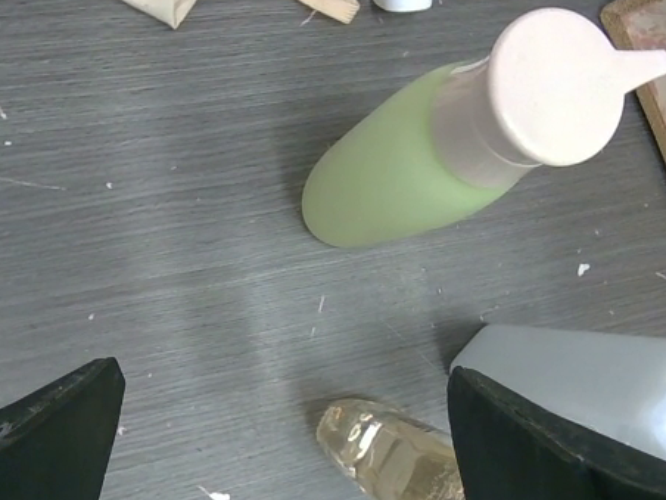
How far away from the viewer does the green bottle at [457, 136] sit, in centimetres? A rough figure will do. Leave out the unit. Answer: 20
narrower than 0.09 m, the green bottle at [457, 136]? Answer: Yes.
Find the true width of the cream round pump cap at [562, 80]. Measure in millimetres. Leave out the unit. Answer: 47
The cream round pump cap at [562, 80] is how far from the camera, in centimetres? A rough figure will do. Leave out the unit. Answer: 17
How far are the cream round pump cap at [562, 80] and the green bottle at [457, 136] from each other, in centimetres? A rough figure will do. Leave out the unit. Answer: 4
